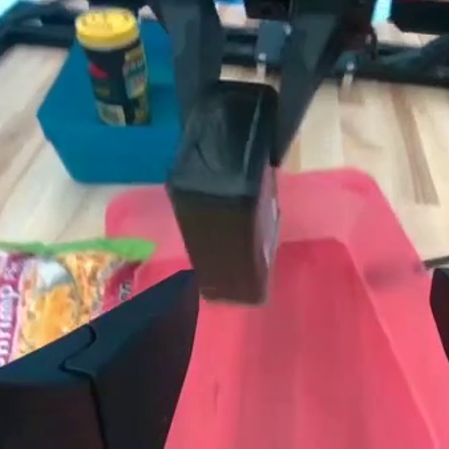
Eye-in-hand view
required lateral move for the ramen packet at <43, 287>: left
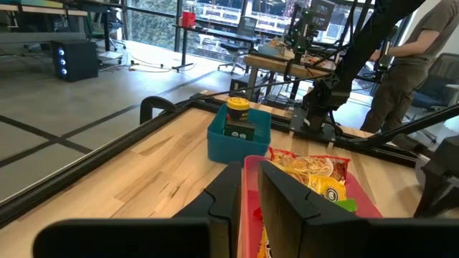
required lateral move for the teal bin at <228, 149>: left
